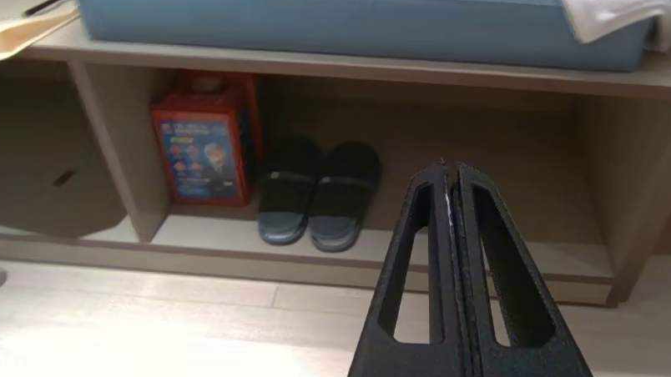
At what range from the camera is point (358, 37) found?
682 mm

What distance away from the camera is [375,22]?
66.8cm

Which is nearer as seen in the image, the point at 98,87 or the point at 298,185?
the point at 98,87

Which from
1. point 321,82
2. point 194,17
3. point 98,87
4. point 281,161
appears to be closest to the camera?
point 194,17

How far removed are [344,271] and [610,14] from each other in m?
0.56

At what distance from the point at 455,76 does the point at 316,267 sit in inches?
16.54

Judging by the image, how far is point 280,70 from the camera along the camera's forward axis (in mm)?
703

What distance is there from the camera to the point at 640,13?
1.948 feet

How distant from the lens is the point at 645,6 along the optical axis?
592 mm

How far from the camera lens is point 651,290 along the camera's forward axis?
2.948 feet

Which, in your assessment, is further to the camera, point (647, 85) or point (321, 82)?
point (321, 82)

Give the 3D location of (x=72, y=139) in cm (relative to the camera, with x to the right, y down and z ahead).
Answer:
(-53.5, -9.9, 118.7)

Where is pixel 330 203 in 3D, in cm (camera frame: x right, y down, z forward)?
(-0.6, 2.5, 96.6)

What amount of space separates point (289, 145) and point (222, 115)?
0.694 ft

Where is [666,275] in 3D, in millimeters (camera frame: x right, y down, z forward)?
(607, 160, 921)

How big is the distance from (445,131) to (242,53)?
0.57 m

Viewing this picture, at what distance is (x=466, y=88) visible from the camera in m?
1.20

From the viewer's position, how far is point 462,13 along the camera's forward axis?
2.114ft

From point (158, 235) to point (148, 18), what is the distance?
394 millimetres

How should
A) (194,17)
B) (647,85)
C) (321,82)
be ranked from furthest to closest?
(321,82) > (194,17) > (647,85)

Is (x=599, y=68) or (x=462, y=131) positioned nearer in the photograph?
(x=599, y=68)

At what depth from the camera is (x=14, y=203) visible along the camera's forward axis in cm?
105.0

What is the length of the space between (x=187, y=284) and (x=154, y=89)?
334mm
